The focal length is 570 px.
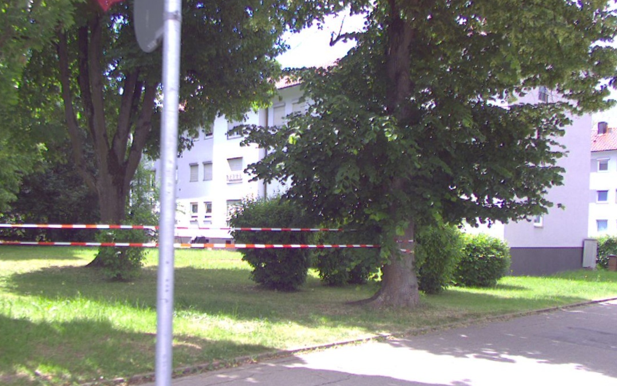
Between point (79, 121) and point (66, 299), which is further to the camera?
point (79, 121)

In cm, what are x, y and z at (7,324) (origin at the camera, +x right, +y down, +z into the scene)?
(-346, 144, 605)

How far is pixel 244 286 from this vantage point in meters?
14.1

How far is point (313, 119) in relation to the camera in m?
9.58

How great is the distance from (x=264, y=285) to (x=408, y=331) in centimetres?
644

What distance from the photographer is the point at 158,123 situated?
16981 millimetres

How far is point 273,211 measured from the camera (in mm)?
13975

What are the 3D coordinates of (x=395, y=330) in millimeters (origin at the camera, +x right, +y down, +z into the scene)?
(1227, 1899, 8322)

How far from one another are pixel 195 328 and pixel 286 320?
1.75 metres

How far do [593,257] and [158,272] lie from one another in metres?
22.8

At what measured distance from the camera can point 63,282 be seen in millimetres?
12313

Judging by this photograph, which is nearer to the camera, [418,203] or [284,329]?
[284,329]

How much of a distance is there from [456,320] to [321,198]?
3.82 metres

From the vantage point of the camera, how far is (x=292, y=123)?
11274mm

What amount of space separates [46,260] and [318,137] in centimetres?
1198

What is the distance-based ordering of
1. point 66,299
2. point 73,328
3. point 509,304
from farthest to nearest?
point 509,304
point 66,299
point 73,328

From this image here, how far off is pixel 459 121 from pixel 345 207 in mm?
2688

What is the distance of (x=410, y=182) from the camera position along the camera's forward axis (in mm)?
10937

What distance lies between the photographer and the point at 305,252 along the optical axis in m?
14.2

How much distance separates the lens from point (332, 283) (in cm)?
1657

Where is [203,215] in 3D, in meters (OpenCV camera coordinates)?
(-7.03, 1.44, 37.49)

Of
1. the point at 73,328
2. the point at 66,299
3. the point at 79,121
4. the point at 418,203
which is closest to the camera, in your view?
the point at 73,328

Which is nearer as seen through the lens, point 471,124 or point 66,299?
point 66,299
